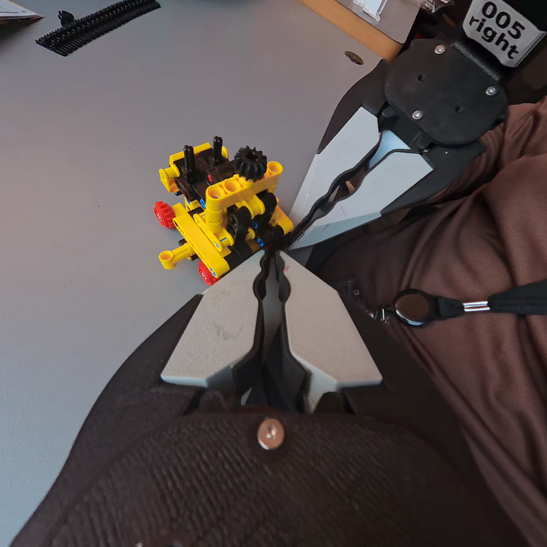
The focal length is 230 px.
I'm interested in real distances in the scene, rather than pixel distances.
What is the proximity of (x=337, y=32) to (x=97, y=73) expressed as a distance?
1.356 ft

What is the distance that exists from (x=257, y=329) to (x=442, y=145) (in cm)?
15.9

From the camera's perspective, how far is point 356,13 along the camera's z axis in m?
0.393

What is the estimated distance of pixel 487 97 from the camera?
136 millimetres

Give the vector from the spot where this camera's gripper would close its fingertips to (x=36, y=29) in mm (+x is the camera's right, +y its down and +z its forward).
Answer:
(-196, -187, 38)

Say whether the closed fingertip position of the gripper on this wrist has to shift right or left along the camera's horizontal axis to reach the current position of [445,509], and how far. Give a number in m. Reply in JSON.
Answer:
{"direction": "right", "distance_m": 0.030}

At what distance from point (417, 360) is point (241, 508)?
0.621 ft

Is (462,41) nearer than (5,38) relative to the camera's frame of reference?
Yes

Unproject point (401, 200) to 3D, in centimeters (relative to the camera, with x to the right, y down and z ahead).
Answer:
(8.2, -4.7, 14.6)

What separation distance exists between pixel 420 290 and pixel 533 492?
0.457 ft

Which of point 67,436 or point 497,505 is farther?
point 67,436

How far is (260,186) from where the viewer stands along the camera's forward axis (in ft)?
0.346

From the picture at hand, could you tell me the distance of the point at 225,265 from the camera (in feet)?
0.383

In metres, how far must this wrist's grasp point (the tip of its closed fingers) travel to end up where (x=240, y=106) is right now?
0.178

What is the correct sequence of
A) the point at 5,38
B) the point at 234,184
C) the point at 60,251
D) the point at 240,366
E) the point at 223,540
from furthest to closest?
the point at 5,38
the point at 60,251
the point at 234,184
the point at 240,366
the point at 223,540

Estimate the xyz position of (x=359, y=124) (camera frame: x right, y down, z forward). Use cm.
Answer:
(5.7, -9.7, 15.1)

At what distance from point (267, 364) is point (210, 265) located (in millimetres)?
70

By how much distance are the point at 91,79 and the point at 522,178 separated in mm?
375

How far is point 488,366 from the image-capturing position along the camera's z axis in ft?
0.553

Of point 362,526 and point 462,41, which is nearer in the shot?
point 362,526

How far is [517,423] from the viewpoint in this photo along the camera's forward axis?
155mm

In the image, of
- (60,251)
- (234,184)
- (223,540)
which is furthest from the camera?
(60,251)

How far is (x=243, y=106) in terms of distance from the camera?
233mm

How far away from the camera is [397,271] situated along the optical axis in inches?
8.98

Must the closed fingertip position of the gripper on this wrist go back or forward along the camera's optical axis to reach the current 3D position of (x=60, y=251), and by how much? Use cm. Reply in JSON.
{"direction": "back", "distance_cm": 2.3}

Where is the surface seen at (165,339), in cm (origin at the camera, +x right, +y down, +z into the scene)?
(-3.6, 2.2, 7.6)

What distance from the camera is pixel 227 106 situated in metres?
0.227
